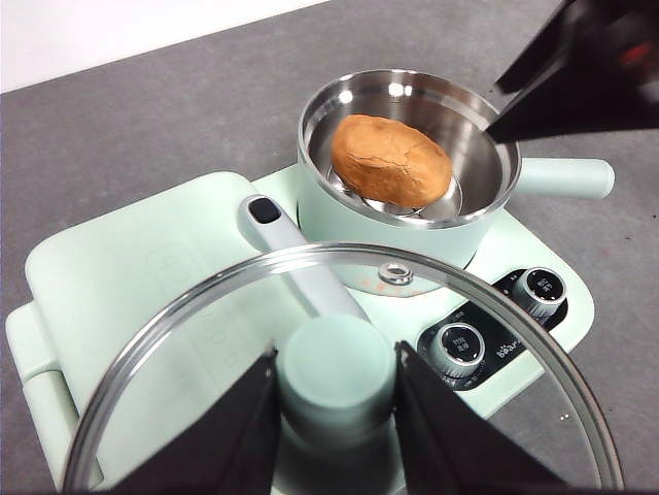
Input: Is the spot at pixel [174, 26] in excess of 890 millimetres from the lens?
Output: No.
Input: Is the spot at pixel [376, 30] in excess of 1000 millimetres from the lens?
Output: No.
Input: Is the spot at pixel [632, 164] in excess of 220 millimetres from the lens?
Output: Yes.
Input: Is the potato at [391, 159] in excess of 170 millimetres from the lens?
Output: Yes.
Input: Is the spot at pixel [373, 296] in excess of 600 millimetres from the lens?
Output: No.
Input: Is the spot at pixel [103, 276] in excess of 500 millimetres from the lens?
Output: No.
